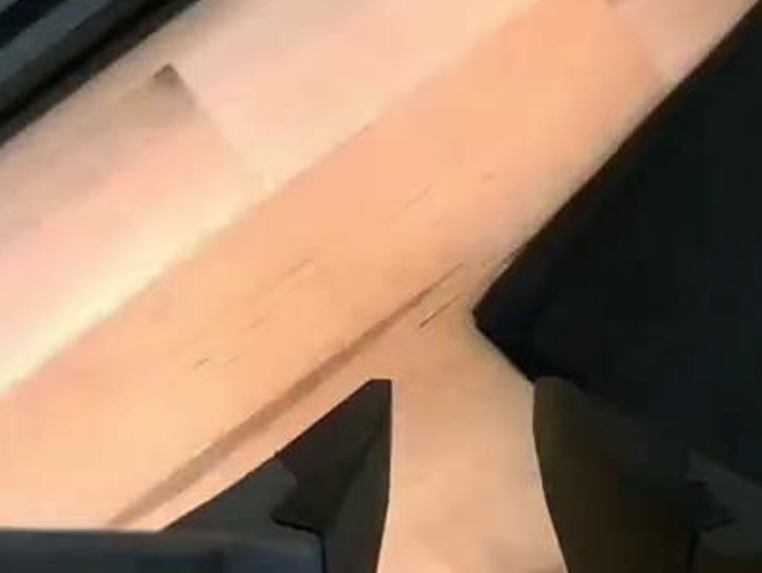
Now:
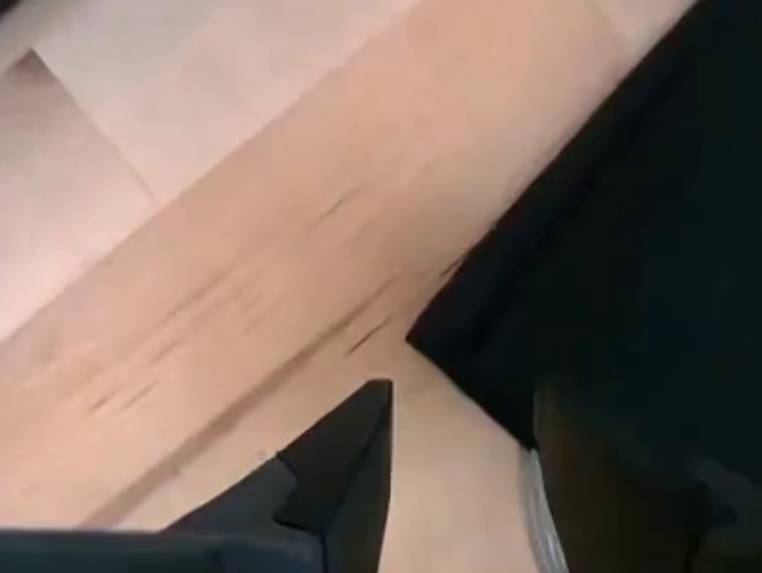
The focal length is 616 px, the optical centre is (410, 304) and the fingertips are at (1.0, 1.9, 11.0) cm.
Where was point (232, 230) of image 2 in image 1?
[323, 219]
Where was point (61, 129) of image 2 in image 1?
[187, 129]
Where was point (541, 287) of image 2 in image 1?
[588, 275]
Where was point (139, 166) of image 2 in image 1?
[249, 161]
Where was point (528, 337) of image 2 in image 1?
[577, 317]
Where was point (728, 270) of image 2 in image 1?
[752, 266]
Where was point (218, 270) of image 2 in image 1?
[310, 251]
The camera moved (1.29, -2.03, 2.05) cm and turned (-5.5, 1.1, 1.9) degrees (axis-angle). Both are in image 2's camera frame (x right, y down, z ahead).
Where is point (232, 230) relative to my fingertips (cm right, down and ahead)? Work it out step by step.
Same point in image 1: (323, 219)
Lens distortion: small
Corrected for the turn = (323, 219) rotated by (5.5, -1.1, -1.9) degrees = (305, 161)
Disparity in x = 305 − 232 = 73 px
Pixels from centre = 305 − 410 = -105 px
Depth = (focal length × move right − pixels from centre × move ahead) / disparity = (616 × 1.29 − (-105) × 2.05) / 73 = (794.64 − (-215.25)) / 73 = 1009.89 / 73 = 13.8 cm
Right of the camera = (x − centre x) × depth / focal length = (232 − 410) × 13.8 / 616 = -4.0 cm
Down from the camera = (y − centre y) × depth / focal length = (230 − 304) × 13.8 / 616 = -1.7 cm
From the fingertips = (right, down, depth) − fingertips = (-4.0, -1.7, 13.8) − (1.0, 1.9, 11.0) = (-5.0, -3.6, 2.8) cm
Between the fingers? no
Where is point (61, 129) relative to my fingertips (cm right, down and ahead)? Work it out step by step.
Same point in image 1: (187, 129)
Lens distortion: small
Corrected for the turn = (187, 129) rotated by (5.5, -1.1, -1.9) degrees = (159, 70)
Disparity in x = 159 − 61 = 98 px
Pixels from centre = 159 − 410 = -251 px
Depth = (focal length × move right − pixels from centre × move ahead) / disparity = (616 × 1.29 − (-251) × 2.05) / 98 = (794.64 − (-514.55)) / 98 = 1309.19 / 98 = 13.4 cm
Right of the camera = (x − centre x) × depth / focal length = (61 − 410) × 13.4 / 616 = -7.6 cm
Down from the camera = (y − centre y) × depth / focal length = (129 − 304) × 13.4 / 616 = -3.8 cm
From the fingertips = (right, down, depth) − fingertips = (-7.6, -3.8, 13.4) − (1.0, 1.9, 11.0) = (-8.6, -5.7, 2.4) cm
Between the fingers? no
